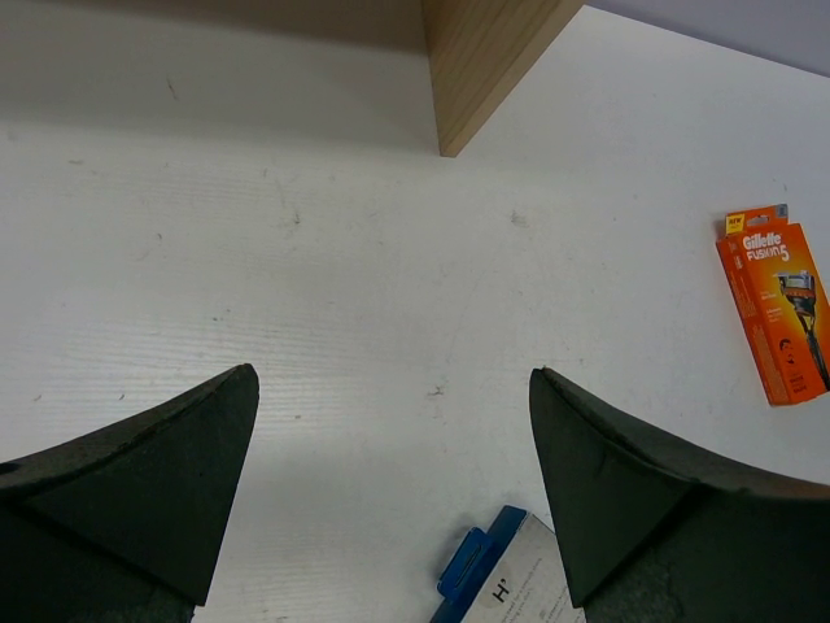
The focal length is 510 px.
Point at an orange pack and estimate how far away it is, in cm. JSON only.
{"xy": [765, 252], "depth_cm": 51.6}
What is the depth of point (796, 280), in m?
0.52
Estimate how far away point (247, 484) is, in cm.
33.9
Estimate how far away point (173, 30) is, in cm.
38.6
